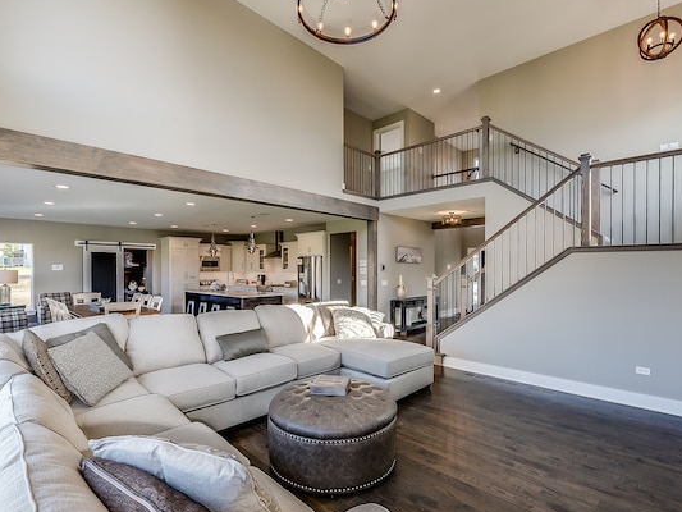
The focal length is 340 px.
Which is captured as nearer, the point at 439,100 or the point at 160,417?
the point at 160,417

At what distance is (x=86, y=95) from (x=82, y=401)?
10.2ft

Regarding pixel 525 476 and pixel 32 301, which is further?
pixel 32 301

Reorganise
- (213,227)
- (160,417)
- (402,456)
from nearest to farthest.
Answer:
(160,417) < (402,456) < (213,227)

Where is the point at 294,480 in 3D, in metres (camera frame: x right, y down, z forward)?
(-0.30, 1.48, 2.24)

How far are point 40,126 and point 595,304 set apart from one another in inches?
242

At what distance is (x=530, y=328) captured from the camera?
4.35 meters

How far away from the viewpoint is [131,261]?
10026mm

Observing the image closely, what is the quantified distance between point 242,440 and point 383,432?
4.32 feet

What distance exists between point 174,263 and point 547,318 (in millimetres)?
9516

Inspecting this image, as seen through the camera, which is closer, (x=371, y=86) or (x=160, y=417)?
(x=160, y=417)

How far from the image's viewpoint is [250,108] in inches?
201

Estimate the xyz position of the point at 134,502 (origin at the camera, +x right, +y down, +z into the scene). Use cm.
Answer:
(-56, 67, 92)

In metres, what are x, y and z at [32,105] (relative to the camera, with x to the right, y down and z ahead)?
(-2.96, -1.44, 3.32)

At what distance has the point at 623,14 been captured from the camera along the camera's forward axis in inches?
208

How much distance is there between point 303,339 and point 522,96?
6177mm

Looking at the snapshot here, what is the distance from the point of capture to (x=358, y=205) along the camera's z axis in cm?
681

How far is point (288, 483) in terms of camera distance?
7.41 ft

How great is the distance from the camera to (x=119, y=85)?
387cm

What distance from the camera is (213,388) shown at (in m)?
2.84

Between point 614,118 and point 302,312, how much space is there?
589 centimetres

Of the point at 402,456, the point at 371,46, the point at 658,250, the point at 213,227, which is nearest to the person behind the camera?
the point at 402,456

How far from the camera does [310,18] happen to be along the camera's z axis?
5.39m
